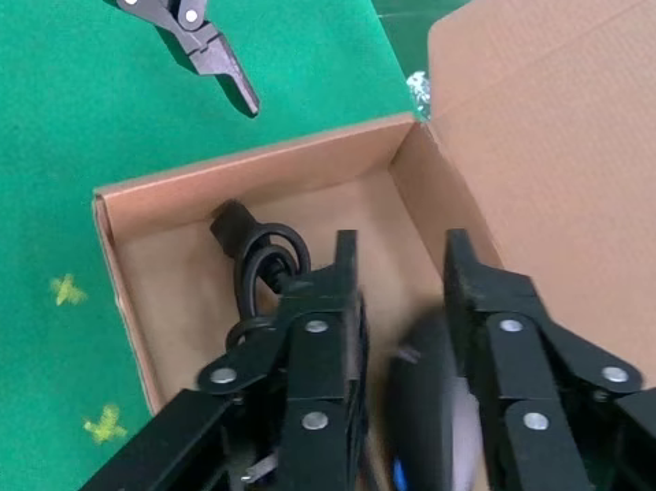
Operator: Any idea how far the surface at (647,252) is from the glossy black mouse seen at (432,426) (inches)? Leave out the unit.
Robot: 5.3
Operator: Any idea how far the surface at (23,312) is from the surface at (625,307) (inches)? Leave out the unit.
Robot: 11.4
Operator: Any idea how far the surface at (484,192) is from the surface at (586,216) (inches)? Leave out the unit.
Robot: 2.1
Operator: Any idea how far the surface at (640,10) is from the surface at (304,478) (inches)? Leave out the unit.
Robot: 11.8
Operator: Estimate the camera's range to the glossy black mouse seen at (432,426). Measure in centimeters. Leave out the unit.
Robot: 29.2
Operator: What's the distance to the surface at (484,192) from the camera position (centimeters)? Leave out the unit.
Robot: 31.3
